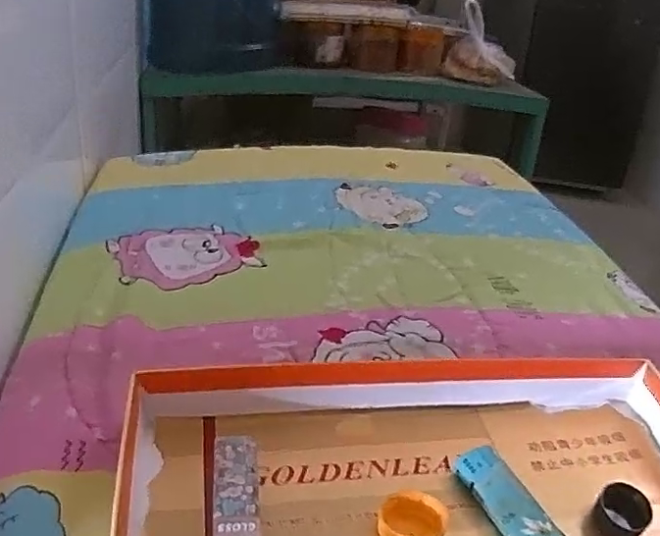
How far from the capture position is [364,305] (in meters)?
0.42

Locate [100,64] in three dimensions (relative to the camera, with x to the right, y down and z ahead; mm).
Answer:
(-286, -275, 712)

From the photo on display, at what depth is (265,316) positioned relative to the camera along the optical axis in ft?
1.30

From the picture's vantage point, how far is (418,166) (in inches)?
27.91

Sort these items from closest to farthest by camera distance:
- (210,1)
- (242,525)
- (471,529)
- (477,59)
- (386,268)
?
(242,525) → (471,529) → (386,268) → (210,1) → (477,59)

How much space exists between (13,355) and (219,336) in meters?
0.15

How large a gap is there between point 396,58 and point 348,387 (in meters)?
1.04

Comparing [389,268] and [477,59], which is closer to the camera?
[389,268]

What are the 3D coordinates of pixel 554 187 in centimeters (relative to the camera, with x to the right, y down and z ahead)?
(89.8, -36.3, 234.3)

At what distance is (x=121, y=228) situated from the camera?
513 mm

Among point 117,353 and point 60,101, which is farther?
point 60,101

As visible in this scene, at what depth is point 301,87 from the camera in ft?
3.71

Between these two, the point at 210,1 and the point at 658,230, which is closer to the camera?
the point at 210,1

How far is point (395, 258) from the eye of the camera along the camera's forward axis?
48.3cm

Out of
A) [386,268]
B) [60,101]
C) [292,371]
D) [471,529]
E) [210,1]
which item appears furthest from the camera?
[210,1]

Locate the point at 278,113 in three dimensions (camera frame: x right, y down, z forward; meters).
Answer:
(-0.161, -0.497, 1.884)

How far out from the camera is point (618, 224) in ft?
6.87

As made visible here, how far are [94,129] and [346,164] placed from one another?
30.0 centimetres

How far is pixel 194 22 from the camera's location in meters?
1.09

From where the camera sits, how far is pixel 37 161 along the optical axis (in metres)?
0.46

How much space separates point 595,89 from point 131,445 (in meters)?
2.32

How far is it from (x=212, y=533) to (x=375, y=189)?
441 millimetres

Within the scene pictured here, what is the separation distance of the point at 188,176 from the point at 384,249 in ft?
0.82
